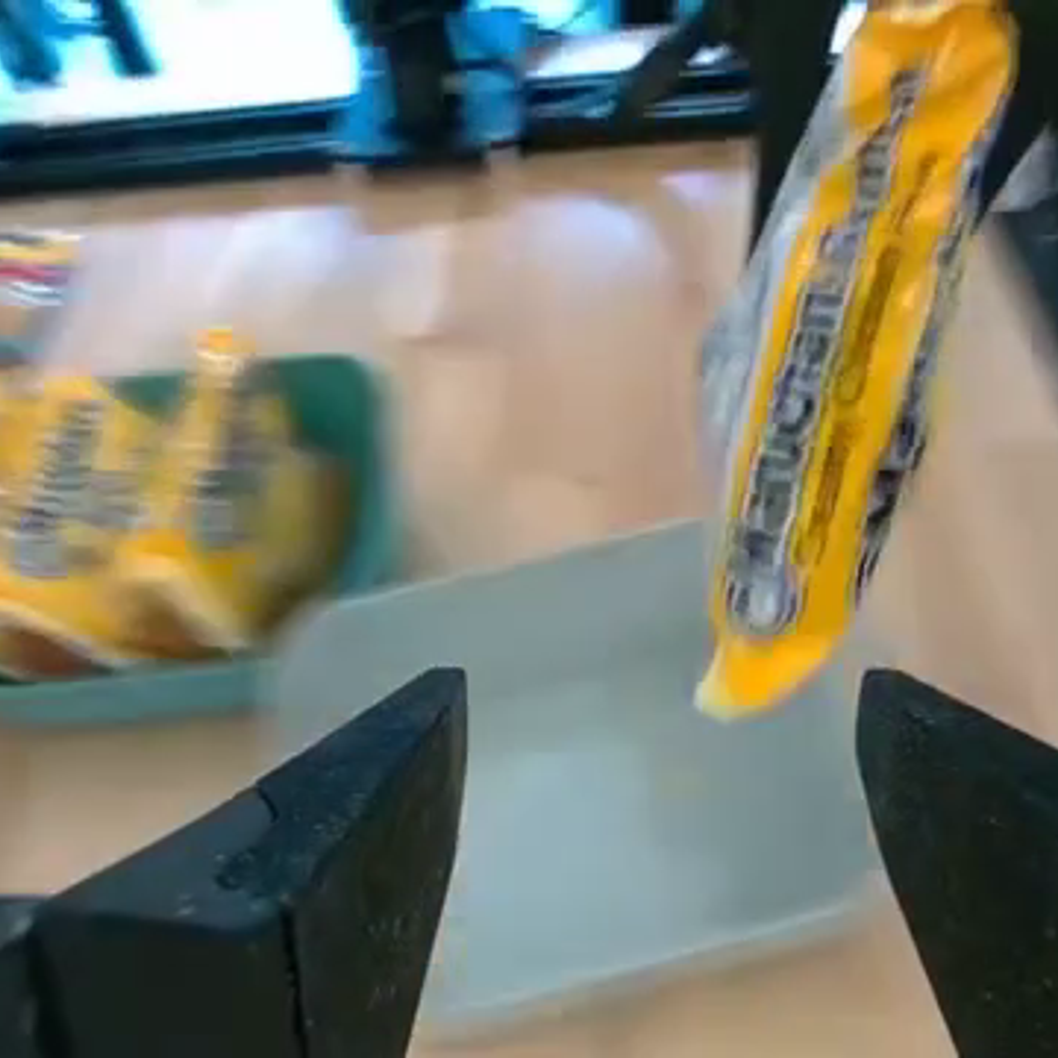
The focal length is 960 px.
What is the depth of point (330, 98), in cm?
69.4
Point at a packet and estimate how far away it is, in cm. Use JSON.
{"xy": [841, 354], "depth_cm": 17.3}
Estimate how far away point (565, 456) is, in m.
0.482
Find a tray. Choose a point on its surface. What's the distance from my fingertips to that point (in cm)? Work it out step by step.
Where the fingertips would meet: at (658, 706), depth: about 11.0 cm
Tray: at (592, 739), depth: about 38.4 cm
Forward = object depth - fingertip depth = 38.4 - 11.0 = 27.4 cm
Right of the fingertips: about -0.1 cm
Down from the fingertips: about 6.1 cm
Total distance = sqrt(forward^2 + right^2 + down^2) = sqrt(27.4^2 + (-0.1)^2 + 6.1^2) = 28.1 cm
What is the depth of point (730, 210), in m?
0.597
